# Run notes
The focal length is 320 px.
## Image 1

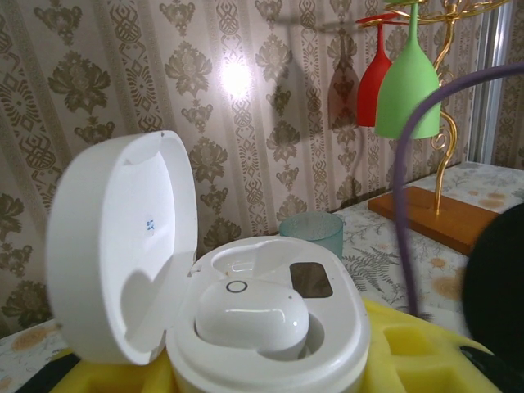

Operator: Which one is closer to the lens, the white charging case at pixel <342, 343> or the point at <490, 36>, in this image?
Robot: The white charging case at pixel <342, 343>.
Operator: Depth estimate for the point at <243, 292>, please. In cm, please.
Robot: 6.3 cm.
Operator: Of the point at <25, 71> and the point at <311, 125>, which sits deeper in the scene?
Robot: The point at <311, 125>.
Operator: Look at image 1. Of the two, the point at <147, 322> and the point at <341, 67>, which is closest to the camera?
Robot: The point at <147, 322>.
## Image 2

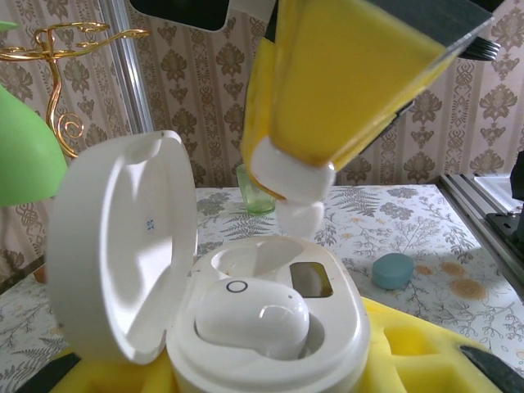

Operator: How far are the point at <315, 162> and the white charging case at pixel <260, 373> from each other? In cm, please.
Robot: 4.5 cm.
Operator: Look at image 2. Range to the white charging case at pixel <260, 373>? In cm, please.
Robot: 4.8 cm.
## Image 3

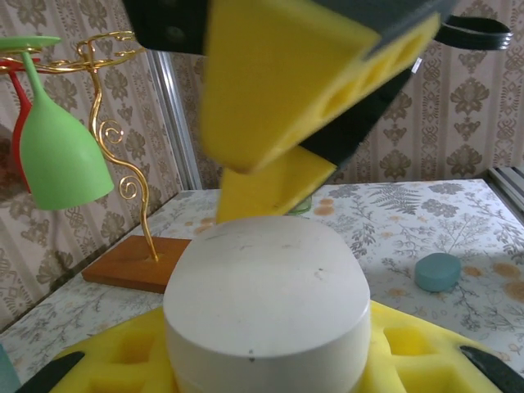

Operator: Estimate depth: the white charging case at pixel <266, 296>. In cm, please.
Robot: 5.8 cm.
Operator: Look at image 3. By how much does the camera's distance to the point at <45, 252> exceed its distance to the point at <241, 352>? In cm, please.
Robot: 46.8 cm.
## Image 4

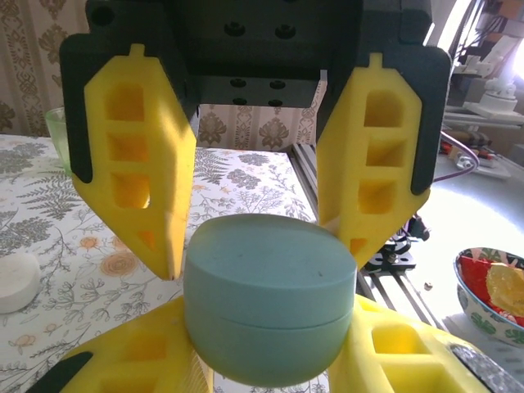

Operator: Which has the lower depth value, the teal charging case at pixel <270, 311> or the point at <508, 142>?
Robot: The teal charging case at pixel <270, 311>.
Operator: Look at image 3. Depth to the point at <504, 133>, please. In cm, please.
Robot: 64.5 cm.
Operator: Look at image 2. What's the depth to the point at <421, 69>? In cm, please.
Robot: 6.6 cm.
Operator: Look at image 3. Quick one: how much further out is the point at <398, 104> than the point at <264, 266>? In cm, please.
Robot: 61.1 cm.
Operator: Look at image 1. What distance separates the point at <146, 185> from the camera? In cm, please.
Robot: 7.6 cm.
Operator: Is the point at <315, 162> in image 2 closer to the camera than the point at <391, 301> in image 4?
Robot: Yes.
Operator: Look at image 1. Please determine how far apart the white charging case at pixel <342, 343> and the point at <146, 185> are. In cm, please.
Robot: 5.4 cm.
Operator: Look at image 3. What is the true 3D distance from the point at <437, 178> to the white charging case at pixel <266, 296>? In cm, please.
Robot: 76.8 cm.
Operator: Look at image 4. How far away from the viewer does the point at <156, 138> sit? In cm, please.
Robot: 8.7 cm.
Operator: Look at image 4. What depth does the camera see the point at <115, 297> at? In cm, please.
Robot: 31.3 cm.
